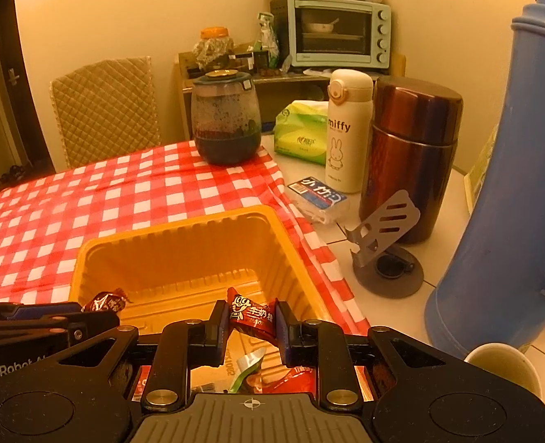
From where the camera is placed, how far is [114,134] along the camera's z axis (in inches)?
42.77

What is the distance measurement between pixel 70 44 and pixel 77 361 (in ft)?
4.94

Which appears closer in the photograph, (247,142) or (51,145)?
(247,142)

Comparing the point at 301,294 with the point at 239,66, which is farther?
the point at 239,66

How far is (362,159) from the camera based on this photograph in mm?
444

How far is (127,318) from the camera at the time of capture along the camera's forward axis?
289 millimetres

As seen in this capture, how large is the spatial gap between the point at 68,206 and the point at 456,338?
0.60 meters

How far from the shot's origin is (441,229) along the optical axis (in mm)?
406

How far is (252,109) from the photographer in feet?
1.69

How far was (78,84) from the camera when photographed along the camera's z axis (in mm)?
938

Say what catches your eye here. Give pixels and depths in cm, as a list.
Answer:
- red milk-candy wrapper (251, 314): 13.0 cm

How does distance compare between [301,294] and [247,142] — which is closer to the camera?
[301,294]

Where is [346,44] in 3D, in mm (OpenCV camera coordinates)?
(311, -720, 1084)

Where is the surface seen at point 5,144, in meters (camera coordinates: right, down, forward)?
(-2.650, -0.817, 2.141)

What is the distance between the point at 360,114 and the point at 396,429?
1.365 ft

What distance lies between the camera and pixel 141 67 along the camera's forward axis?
1002 mm

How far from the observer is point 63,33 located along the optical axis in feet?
3.10

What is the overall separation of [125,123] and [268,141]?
752 millimetres
